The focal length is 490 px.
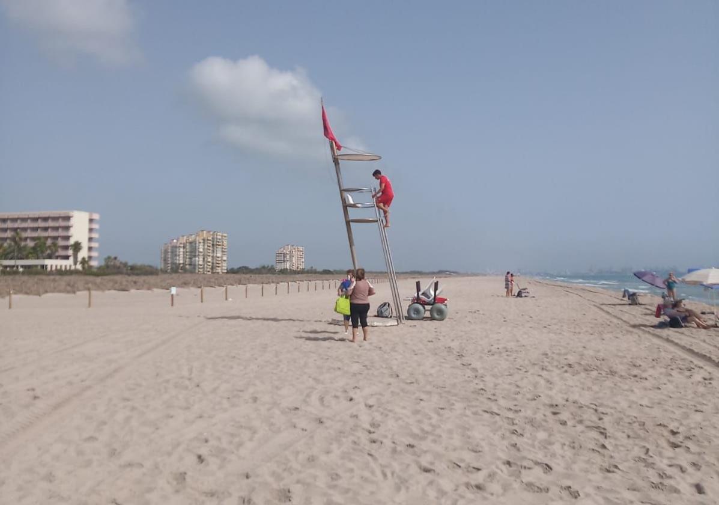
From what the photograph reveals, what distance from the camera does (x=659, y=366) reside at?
841 centimetres

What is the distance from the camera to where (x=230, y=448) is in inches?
179

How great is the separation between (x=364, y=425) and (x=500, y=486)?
66.4 inches

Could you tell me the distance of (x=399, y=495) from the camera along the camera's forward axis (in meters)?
3.68

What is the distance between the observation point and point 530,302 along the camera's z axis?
24469 mm

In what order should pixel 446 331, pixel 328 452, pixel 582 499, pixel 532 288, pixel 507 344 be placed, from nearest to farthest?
pixel 582 499 → pixel 328 452 → pixel 507 344 → pixel 446 331 → pixel 532 288

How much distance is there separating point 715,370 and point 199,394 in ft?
26.8

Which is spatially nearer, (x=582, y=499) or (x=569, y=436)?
(x=582, y=499)

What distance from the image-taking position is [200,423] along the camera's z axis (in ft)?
17.2

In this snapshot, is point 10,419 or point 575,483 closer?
point 575,483

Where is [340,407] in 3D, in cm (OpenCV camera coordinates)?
(-22, 182, 580)

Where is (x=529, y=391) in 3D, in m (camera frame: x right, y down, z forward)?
(2.29, 1.86, 6.64)

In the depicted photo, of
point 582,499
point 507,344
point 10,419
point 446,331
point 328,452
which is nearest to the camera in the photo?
point 582,499

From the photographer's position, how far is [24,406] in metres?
5.81

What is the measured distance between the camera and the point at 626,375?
7.66m

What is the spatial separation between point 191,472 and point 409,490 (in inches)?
70.2

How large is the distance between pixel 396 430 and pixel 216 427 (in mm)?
1857

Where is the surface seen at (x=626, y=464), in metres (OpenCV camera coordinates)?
(2.32, 1.83, 4.27)

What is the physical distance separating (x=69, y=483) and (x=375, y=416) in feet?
9.63

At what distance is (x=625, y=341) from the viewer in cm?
1127

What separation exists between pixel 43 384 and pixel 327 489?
16.7 ft

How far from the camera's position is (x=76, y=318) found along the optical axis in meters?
16.0
